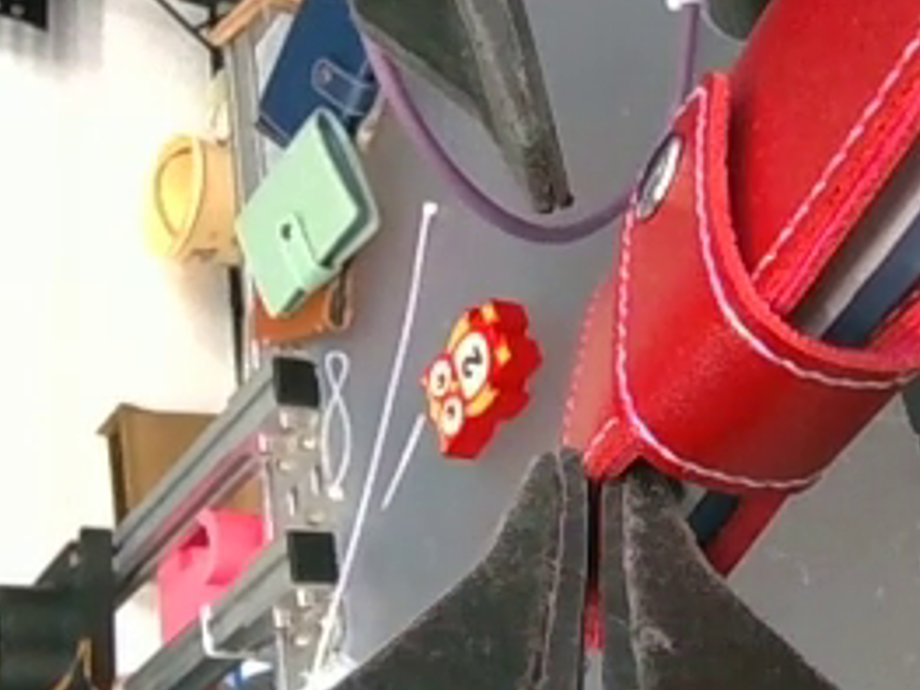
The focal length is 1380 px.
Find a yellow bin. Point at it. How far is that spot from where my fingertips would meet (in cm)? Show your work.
Where the fingertips would meet: at (600, 480), depth ≈ 14.9 cm
Yellow bin: at (197, 197), depth ≈ 253.1 cm
Ahead = object depth − fingertip depth = 253.1 − 14.9 = 238.2 cm
Right of the fingertips ≈ -76.7 cm
Down from the fingertips ≈ -20.4 cm
Distance = √(ahead² + right² + down²) = √(238.2² + (-76.7)² + (-20.4)²) = 251.1 cm
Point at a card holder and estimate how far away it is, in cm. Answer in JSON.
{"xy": [701, 380], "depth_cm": 12.1}
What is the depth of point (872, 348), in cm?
11.7
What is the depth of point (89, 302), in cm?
253.0
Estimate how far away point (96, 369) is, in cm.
247.5
